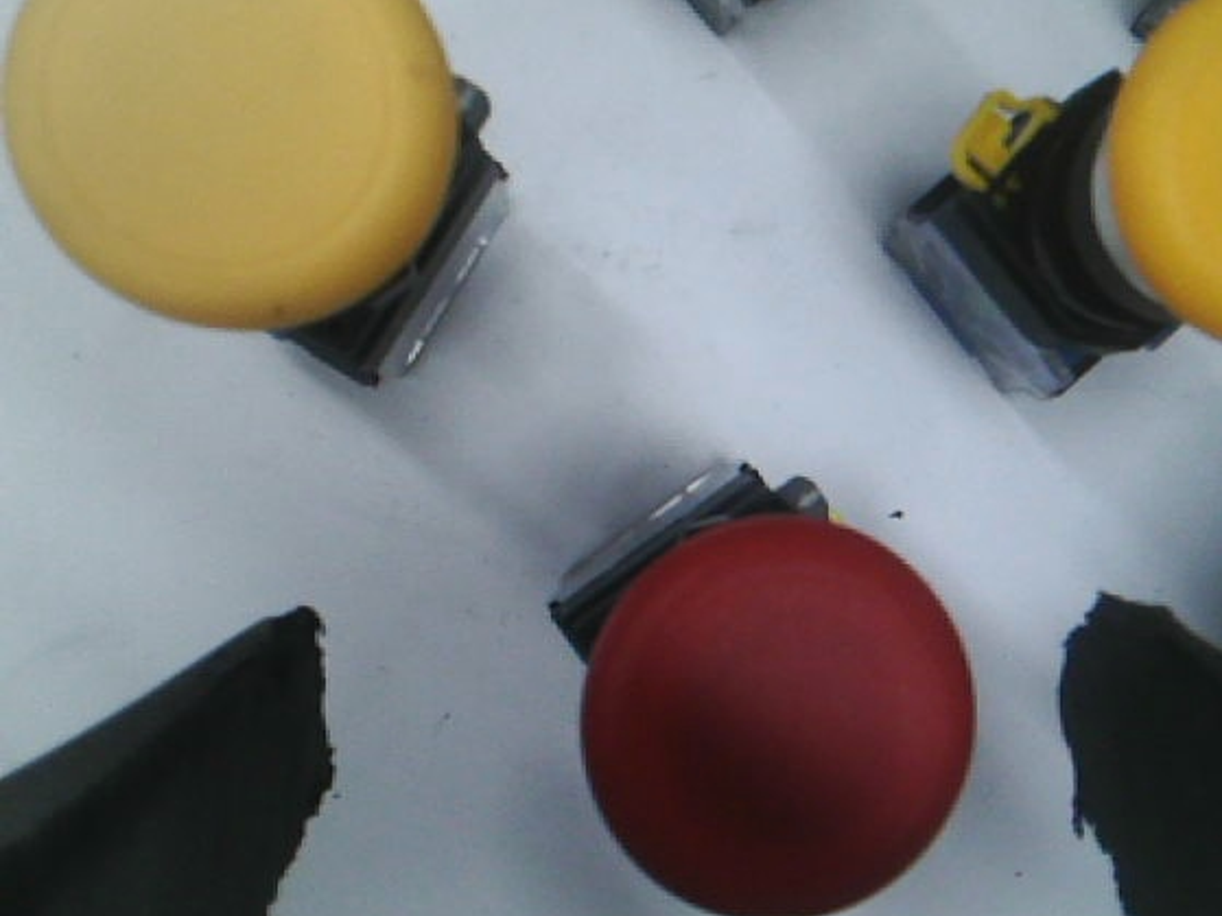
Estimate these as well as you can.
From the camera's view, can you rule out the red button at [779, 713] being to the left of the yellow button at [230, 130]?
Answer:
yes
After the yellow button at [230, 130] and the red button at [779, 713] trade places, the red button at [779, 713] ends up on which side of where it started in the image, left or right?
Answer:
left
